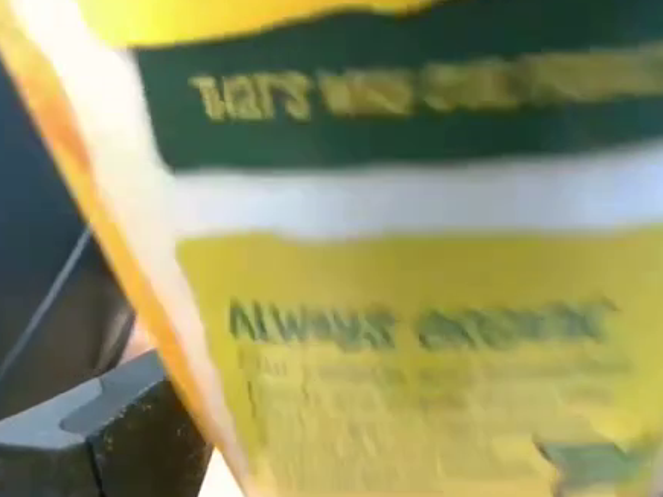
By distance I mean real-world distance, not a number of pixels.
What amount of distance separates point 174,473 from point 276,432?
0.028m

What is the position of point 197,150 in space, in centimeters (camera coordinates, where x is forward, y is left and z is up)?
(4.6, 1.2, 0.9)

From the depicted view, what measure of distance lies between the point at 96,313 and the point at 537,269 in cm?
26.4

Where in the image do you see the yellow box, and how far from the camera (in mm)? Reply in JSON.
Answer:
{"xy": [470, 253], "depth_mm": 47}

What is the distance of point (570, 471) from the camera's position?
59 millimetres

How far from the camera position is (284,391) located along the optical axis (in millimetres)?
58

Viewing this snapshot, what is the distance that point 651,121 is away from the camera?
0.131 ft

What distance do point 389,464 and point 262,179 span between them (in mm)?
40

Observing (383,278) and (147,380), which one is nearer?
(383,278)

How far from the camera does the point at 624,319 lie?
49mm

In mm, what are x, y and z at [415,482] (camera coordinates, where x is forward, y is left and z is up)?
(63, -11, -30)

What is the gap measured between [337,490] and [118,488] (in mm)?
29

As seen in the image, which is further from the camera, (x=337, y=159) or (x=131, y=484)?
(x=131, y=484)

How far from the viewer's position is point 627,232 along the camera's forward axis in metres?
0.044

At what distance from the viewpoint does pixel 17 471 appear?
0.047 metres

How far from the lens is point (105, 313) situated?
10.69 inches

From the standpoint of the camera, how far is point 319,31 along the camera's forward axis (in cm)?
4.0
